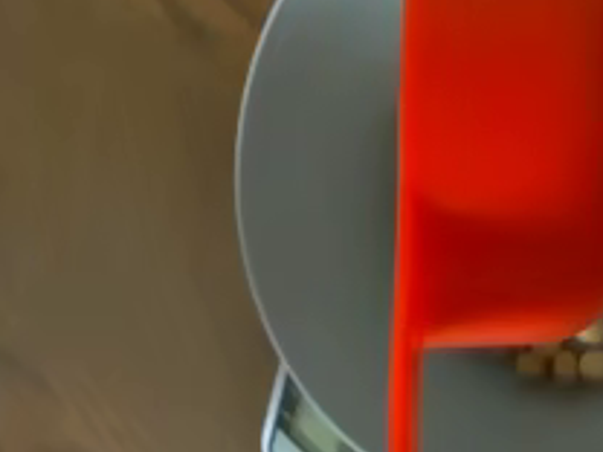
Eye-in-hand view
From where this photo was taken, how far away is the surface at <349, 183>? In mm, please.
223mm
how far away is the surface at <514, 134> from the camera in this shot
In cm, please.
9.7cm
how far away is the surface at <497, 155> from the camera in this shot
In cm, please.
9.7cm
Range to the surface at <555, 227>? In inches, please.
3.8in
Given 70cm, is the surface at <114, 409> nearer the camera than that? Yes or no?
yes
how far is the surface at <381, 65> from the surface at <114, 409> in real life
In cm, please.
24.0cm
